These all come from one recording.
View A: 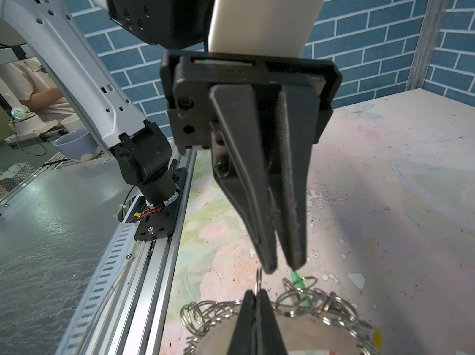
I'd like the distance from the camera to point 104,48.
57.7 centimetres

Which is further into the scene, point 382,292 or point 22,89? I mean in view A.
point 22,89

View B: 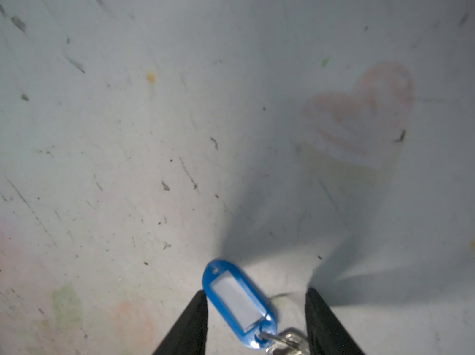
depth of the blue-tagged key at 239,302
10.4 centimetres

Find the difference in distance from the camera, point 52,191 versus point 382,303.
5.0 centimetres

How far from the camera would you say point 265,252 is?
9.3 centimetres

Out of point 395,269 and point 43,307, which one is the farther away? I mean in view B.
point 43,307

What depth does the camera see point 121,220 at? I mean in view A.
43.3 centimetres

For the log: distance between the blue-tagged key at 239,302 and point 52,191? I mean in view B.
12.8 centimetres

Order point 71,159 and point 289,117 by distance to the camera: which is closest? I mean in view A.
point 289,117

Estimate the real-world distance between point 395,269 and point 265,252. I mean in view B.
5.4 centimetres

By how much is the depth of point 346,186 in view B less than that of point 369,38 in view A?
49.0 centimetres

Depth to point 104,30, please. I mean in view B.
9.5 centimetres

